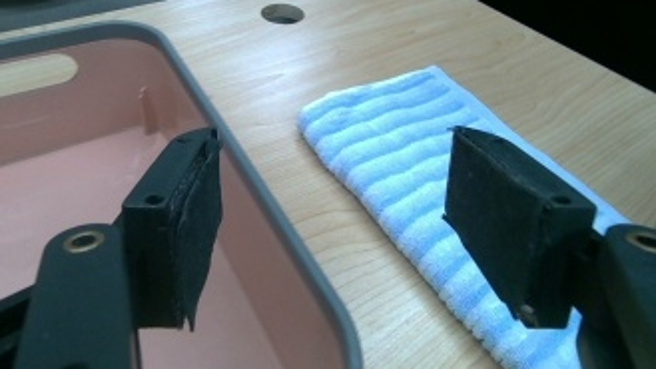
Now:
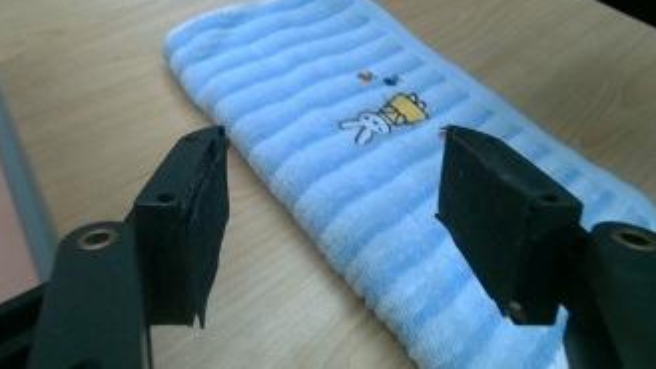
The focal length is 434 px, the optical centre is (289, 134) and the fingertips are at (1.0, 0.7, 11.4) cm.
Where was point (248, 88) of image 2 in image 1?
[374, 160]
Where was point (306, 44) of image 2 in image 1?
[414, 124]
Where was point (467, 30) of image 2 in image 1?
[546, 118]
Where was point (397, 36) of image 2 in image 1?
[488, 121]
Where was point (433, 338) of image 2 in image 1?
[510, 342]
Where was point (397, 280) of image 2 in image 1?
[480, 301]
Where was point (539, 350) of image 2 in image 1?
out of view
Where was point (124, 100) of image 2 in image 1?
[268, 160]
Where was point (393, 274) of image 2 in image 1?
[477, 296]
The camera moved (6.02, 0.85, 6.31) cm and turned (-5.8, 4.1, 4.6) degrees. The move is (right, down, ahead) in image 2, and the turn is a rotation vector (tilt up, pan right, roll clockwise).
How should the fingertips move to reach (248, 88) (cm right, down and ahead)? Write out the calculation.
Match in image 1: (374, 160)
Lens distortion: small
Corrected for the turn = (374, 160) rotated by (5.8, -4.1, -4.6) degrees = (342, 110)
Shift in x = 342 − 248 = 94 px
Pixels from centre = 342 − 289 = 53 px
Depth = (focal length × move right − pixels from centre × move ahead) ÷ shift = (434 × 6.02 − 53 × 6.31) ÷ 94 = (2612.68 − 334.43) ÷ 94 = 2278.25 ÷ 94 = 24.2 cm
Right of the camera = (x − centre x) × depth ÷ focal length = (248 − 289) × 24.2 ÷ 434 = -2.3 cm
Down from the camera = (y − centre y) × depth ÷ focal length = (88 − 134) × 24.2 ÷ 434 = -2.6 cm
From the fingertips = (right, down, depth) − fingertips = (-2.3, -2.6, 24.2) − (1.0, 0.7, 11.4) = (-3.3, -3.3, 12.8) cm
If I closed now, would that point be between the fingertips? no
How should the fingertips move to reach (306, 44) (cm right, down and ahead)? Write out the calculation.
Match in image 1: (414, 124)
Lens distortion: small
Corrected for the turn = (414, 124) rotated by (5.8, -4.1, -4.6) degrees = (379, 72)
Shift in x = 379 − 306 = 73 px
Pixels from centre = 379 − 289 = 90 px
Depth = (focal length × move right − pixels from centre × move ahead) ÷ shift = (434 × 6.02 − 90 × 6.31) ÷ 73 = (2612.68 − 567.9) ÷ 73 = 2044.78 ÷ 73 = 28.0 cm
Right of the camera = (x − centre x) × depth ÷ focal length = (306 − 289) × 28.0 ÷ 434 = 1.1 cm
Down from the camera = (y − centre y) × depth ÷ focal length = (44 − 134) × 28.0 ÷ 434 = -5.8 cm
From the fingertips = (right, down, depth) − fingertips = (1.1, -5.8, 28.0) − (1.0, 0.7, 11.4) = (0.1, -6.5, 16.6) cm
If I closed now, would that point be between the fingertips? no
